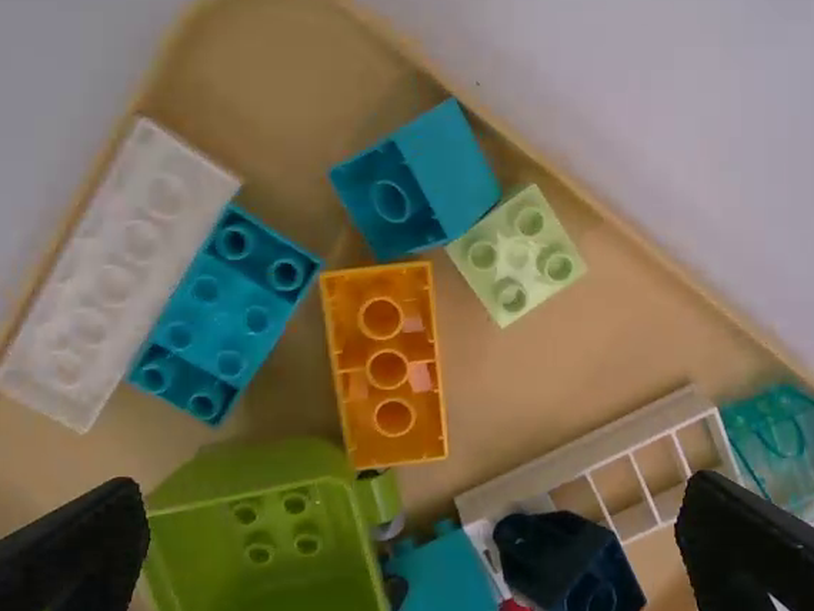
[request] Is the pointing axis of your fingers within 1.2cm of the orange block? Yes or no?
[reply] no
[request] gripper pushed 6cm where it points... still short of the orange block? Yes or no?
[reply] yes
